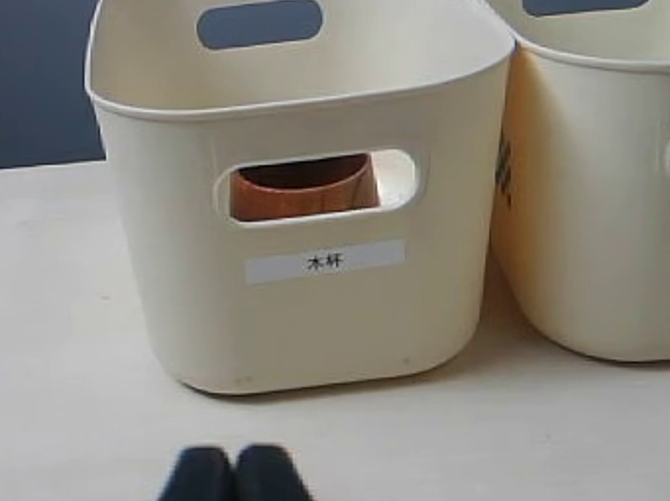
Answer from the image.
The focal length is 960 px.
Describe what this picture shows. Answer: Two cream plastic bins with handle holes stand on a pale surface, with a brown wooden cup visible inside one of them and dark gripper tips at the bottom edge.
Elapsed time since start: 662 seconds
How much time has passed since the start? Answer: 662 seconds
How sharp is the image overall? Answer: The image is slightly soft, with the dark gripper tips at the bottom looking blurry.
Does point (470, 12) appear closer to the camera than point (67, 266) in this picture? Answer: Yes
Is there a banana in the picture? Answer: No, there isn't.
